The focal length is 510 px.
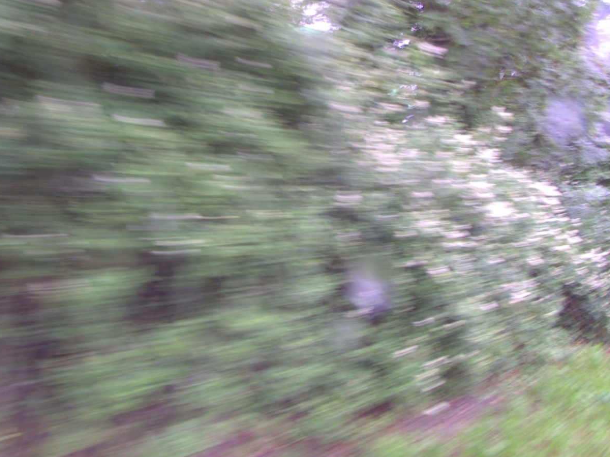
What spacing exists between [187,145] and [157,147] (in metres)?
0.16

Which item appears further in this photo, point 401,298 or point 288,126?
point 401,298

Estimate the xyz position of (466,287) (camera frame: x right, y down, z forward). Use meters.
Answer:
(1.04, 0.37, 3.28)

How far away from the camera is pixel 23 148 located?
2.12 meters

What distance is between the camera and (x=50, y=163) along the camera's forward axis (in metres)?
2.13

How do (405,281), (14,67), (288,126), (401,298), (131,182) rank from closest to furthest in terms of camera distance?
1. (131,182)
2. (14,67)
3. (288,126)
4. (401,298)
5. (405,281)

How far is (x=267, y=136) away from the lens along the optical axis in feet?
9.53

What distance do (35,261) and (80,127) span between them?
1.81ft

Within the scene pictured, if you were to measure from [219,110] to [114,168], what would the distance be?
58cm

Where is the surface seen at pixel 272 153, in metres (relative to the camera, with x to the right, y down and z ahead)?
(-0.19, -0.41, 2.94)

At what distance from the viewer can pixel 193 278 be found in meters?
2.50

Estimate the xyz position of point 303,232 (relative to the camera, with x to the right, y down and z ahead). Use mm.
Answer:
(-9, 24, 2927)

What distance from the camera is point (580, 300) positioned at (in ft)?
21.6

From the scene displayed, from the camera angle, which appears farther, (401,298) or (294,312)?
(294,312)

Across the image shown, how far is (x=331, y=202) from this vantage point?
3506 millimetres

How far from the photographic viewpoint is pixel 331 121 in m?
3.31

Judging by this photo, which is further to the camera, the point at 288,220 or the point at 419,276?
the point at 419,276

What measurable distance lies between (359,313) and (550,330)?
2612mm

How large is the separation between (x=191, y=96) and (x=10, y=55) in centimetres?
78

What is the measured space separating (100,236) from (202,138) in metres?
0.82

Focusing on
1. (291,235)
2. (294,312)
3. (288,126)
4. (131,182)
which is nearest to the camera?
(131,182)

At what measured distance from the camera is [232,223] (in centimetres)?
284

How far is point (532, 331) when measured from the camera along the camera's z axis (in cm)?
563
